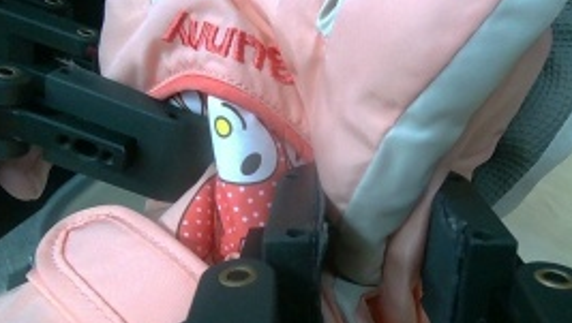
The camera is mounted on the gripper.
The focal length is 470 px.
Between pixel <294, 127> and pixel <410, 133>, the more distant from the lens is pixel <294, 127>.
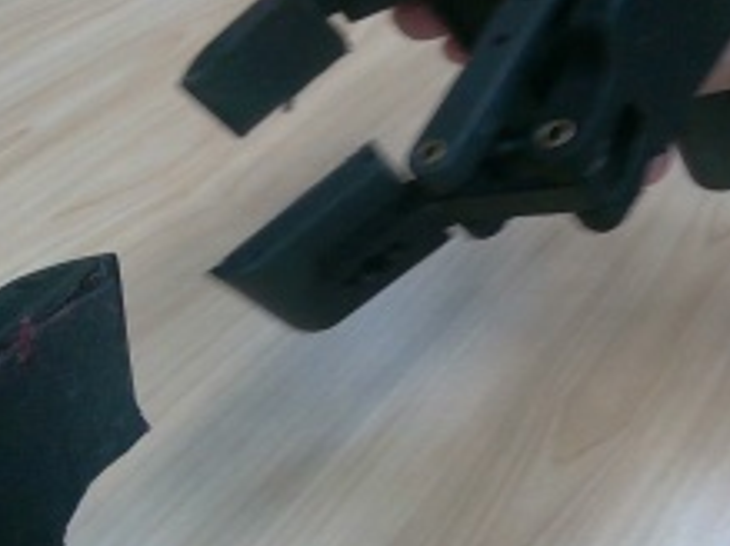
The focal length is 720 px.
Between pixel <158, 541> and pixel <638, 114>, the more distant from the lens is pixel <158, 541>.
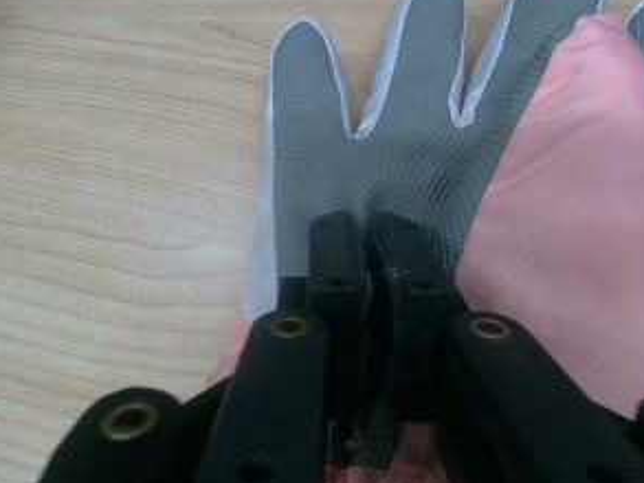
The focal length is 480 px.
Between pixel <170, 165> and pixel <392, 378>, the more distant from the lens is pixel <170, 165>.
